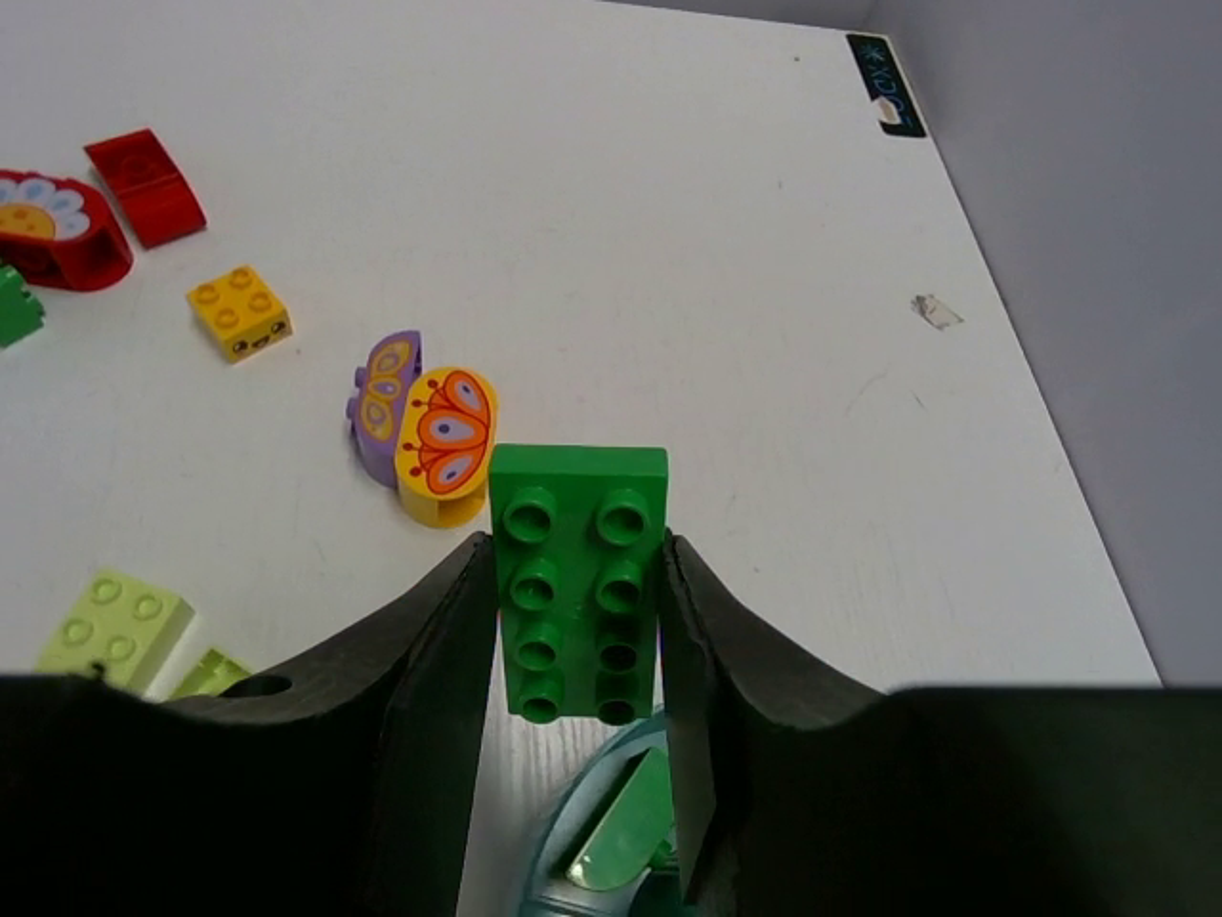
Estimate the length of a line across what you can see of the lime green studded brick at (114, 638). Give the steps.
True size ≈ 3.5 cm
Opposite edges: (73, 610), (158, 667)
Size in pixels = √((158 − 73)² + (667 − 610)²) = 102 px
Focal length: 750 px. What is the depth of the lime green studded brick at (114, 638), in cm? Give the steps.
Distance from the camera = focal length × true size / size in pixels = 750 × 3.5 / 102 = 25.7 cm
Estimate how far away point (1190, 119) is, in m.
0.347
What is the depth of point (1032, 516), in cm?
38.8
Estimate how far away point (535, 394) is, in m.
0.364
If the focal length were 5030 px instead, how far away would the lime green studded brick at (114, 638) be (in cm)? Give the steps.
Distance from the camera = focal length × true size / size in pixels = 5030 × 3.5 / 102 = 172.6 cm
